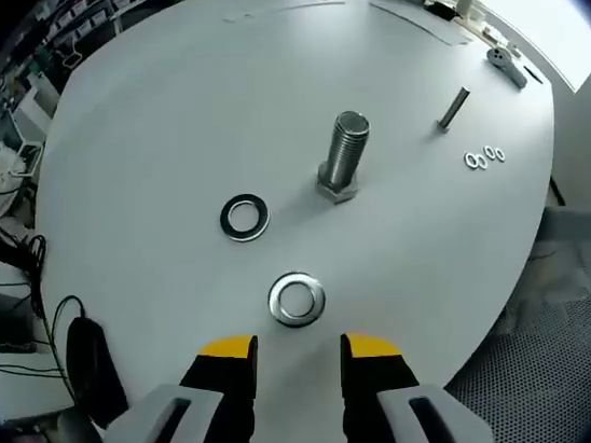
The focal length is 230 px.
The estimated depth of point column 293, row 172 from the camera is 6.9 inches.
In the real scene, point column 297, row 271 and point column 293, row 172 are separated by 3.0 inches, point to point.
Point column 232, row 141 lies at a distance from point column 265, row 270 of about 4.5 inches.
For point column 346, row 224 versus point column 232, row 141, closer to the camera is point column 346, row 224.
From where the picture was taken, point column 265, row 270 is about 5.9 inches away.
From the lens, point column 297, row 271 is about 5.9 inches away.
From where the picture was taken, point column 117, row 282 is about 5.7 inches away.
